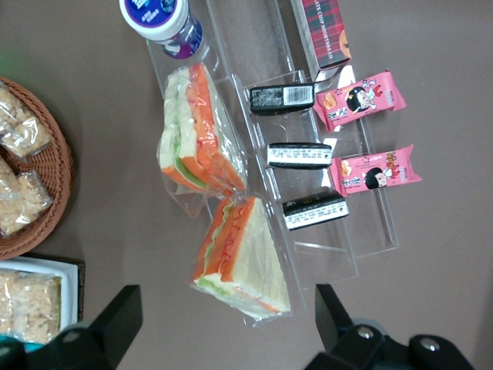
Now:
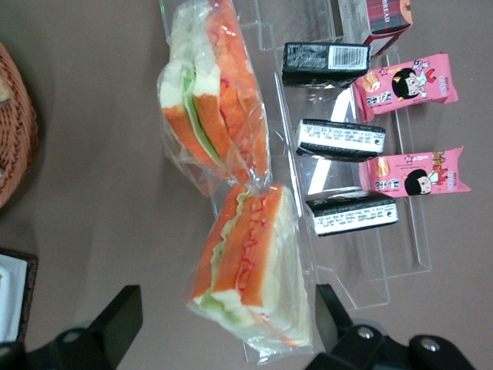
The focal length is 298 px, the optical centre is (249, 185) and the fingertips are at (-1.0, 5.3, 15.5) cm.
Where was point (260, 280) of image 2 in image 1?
[232, 266]
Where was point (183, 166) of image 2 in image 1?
[179, 198]
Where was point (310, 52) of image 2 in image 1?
[269, 94]
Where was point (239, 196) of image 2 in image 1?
[225, 208]
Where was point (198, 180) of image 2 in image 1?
[189, 205]
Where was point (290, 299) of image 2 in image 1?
[260, 276]
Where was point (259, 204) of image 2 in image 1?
[238, 213]
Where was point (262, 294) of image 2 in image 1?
[232, 274]
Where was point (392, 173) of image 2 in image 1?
[353, 172]
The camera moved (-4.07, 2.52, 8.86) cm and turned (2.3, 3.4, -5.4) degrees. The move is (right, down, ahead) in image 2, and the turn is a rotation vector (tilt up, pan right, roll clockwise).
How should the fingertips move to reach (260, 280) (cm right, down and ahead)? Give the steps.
In image 1: (232, 266)
Lens distortion: small
Without the rotation = (232, 266) rotated by (-2.3, -3.4, 5.4) degrees = (206, 277)
Parallax in x = 206 − 260 = -54 px
Pixels from centre = 206 − 249 = -43 px
Depth = (focal length × move right − pixels from centre × move ahead) ÷ parallax = (298 × (-4.07) − (-43) × 8.86) ÷ (-54) = (-1212.86 − (-380.98)) ÷ (-54) = -831.88 ÷ (-54) = 15.4 cm
Right of the camera = (x − centre x) × depth ÷ focal length = (260 − 249) × 15.4 ÷ 298 = 0.6 cm
Down from the camera = (y − centre y) × depth ÷ focal length = (280 − 185) × 15.4 ÷ 298 = 4.9 cm
Offset = (right, down, depth) − fingertips = (0.6, 4.9, 15.4) − (-1.0, 5.3, 15.5) = (1.6, -0.4, -0.1) cm
Between the fingers? yes
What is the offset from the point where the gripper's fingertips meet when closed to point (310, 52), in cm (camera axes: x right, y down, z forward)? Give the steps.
In image 1: (269, 94)
Lens distortion: small
Without the rotation = (269, 94) rotated by (-2.3, -3.4, 5.4) degrees = (259, 109)
Parallax in y = 109 − 52 = 57 px
Pixels from centre = 109 − 185 = -76 px
Depth = (focal length × move down − pixels from centre × move ahead) ÷ parallax = (298 × 2.52 − (-76) × 8.86) ÷ 57 = (750.96 − (-673.36)) ÷ 57 = 1424.32 ÷ 57 = 25.0 cm
Right of the camera = (x − centre x) × depth ÷ focal length = (310 − 249) × 25.0 ÷ 298 = 5.1 cm
Down from the camera = (y − centre y) × depth ÷ focal length = (52 − 185) × 25.0 ÷ 298 = -11.2 cm
Offset = (right, down, depth) − fingertips = (5.1, -11.2, 25.0) − (-1.0, 5.3, 15.5) = (6.1, -16.5, 9.5) cm
Between the fingers? no
